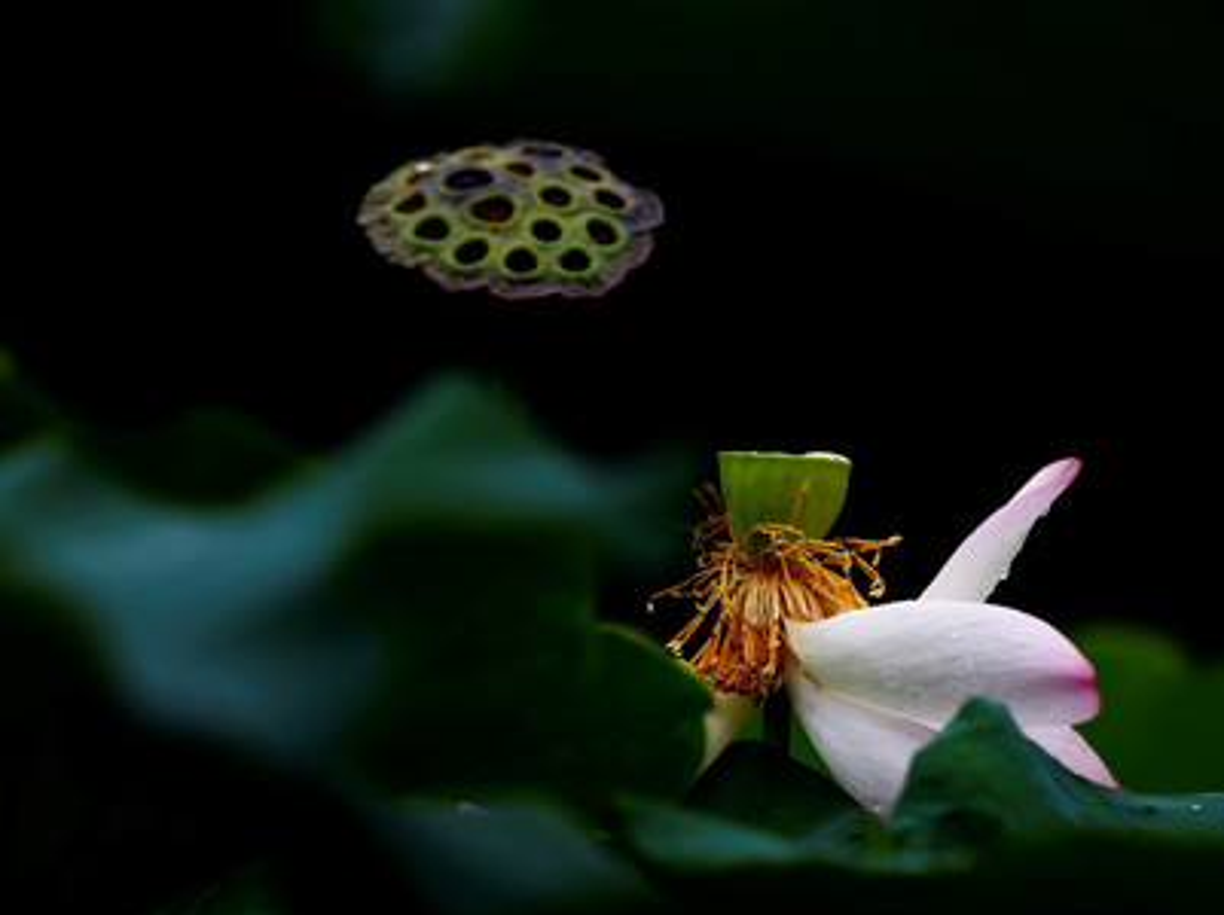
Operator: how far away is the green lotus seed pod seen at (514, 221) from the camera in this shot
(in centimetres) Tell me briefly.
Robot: Around 84.5cm.
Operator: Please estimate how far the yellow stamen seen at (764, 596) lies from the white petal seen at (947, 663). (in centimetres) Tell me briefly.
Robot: Roughly 12.0cm.
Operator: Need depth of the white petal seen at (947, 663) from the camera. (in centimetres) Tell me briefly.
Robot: That's 83.5cm.
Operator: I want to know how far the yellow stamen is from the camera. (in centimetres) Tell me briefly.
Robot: About 93.9cm.
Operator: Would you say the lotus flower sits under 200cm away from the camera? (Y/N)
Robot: Y
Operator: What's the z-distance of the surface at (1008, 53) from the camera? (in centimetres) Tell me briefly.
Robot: It's about 74.0cm away.
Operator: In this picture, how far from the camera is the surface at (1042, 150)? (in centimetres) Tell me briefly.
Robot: I'd say 75.9cm.
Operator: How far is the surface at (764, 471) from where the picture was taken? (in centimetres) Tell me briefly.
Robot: 94.2cm.
